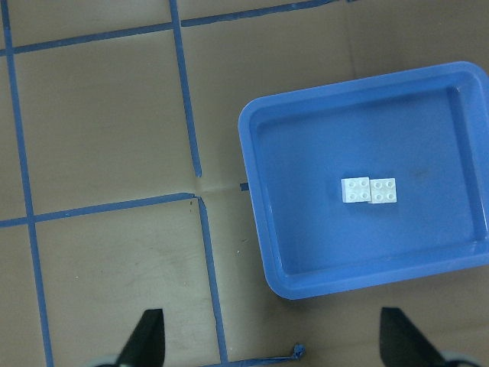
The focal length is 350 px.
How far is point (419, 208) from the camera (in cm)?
48.6
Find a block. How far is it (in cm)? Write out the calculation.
Location: (355, 189)
Edges: (342, 190), (369, 189)
Size in pixels = √((369 − 342)² + (190 − 189)²) = 27 px
True size ≈ 3.5 cm
Depth = focal length × true size ÷ size in pixels = 350 × 3.5 ÷ 27 = 45.4 cm
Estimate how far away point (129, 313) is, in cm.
48.9
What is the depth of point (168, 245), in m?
0.491
